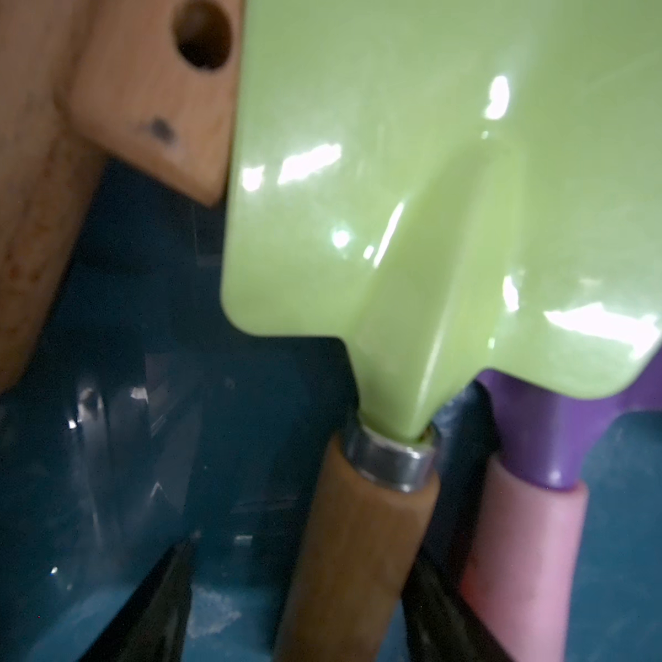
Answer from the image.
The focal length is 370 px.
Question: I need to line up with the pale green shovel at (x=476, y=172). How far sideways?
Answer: Right 2.3 cm.

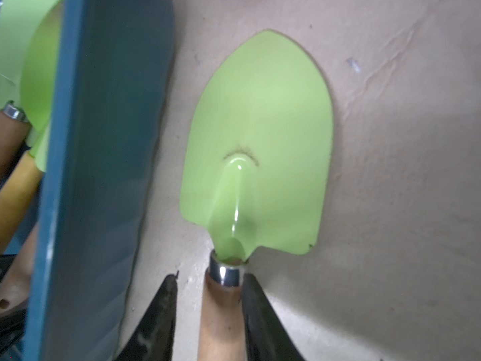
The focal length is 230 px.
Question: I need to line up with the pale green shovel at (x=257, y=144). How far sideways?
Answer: Right 2.1 cm.

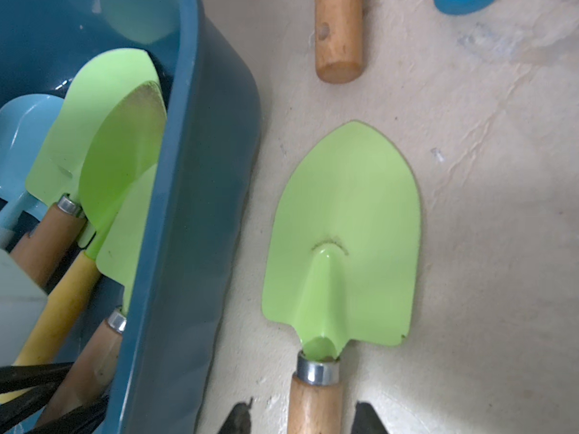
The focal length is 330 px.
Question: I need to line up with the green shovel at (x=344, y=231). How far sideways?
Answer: Right 1.8 cm.

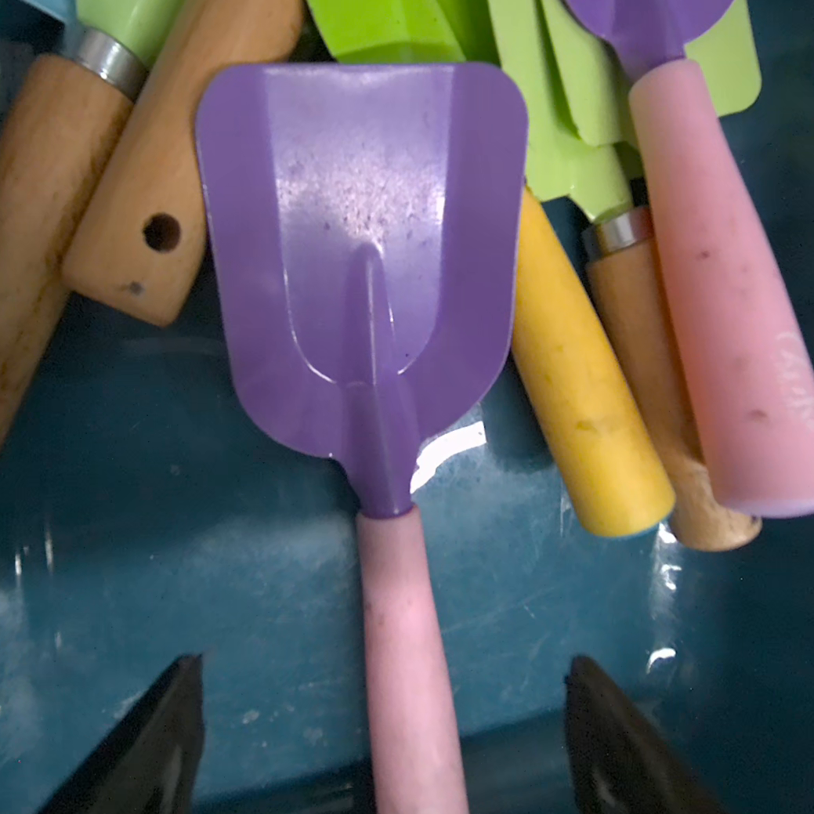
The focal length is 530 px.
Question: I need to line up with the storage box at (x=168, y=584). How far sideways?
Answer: Left 6.0 cm.

